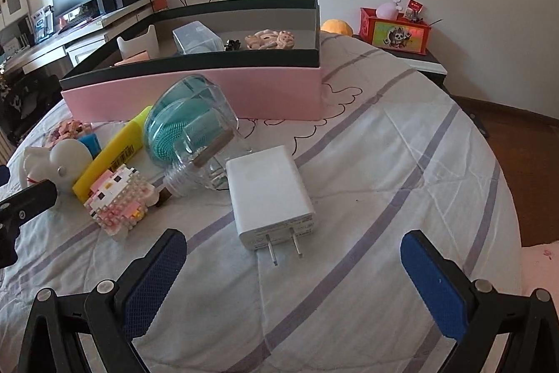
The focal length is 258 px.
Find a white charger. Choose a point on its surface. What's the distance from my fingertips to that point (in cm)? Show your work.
Where the fingertips would meet: at (293, 230), depth ≈ 12.9 cm
White charger: at (272, 195), depth ≈ 12.9 cm
Forward = object depth − fingertip depth = 12.9 − 12.9 = 0.0 cm
Right of the fingertips ≈ -1.1 cm
Down from the fingertips ≈ -1.8 cm
Total distance = √(forward² + right² + down²) = √(0.0² + (-1.1)² + (-1.8)²) = 2.1 cm
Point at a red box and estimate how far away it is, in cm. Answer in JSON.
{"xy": [396, 35], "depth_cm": 105.6}
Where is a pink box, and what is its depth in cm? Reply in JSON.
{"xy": [255, 91], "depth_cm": 18.8}
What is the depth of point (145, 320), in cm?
6.4
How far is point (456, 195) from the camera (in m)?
0.143
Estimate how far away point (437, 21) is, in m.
1.138
